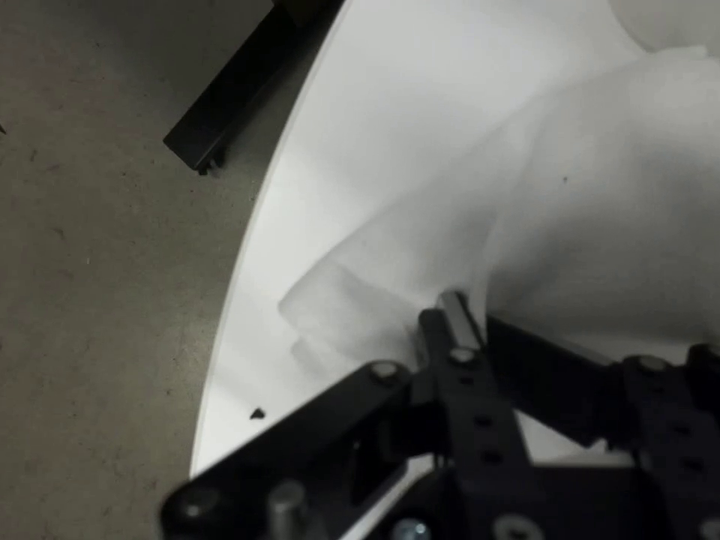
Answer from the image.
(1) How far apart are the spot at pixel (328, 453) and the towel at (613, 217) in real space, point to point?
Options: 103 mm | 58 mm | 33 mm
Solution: 103 mm
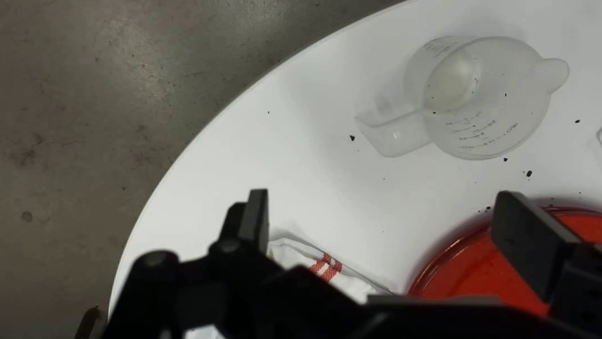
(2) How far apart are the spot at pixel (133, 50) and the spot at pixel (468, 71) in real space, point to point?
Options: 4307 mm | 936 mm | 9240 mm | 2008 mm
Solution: 936 mm
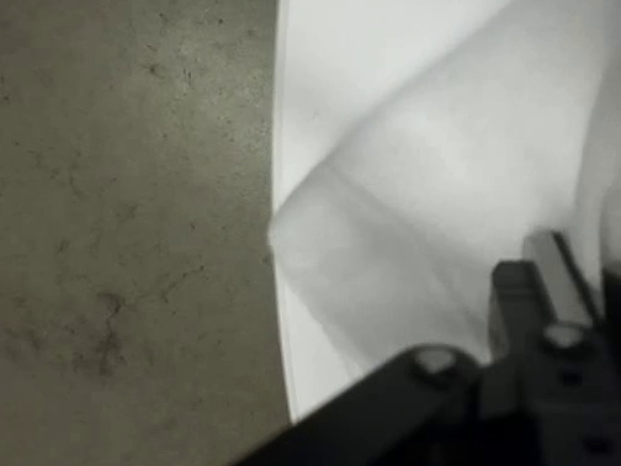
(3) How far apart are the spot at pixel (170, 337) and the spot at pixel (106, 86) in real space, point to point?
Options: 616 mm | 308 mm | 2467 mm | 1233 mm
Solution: 308 mm
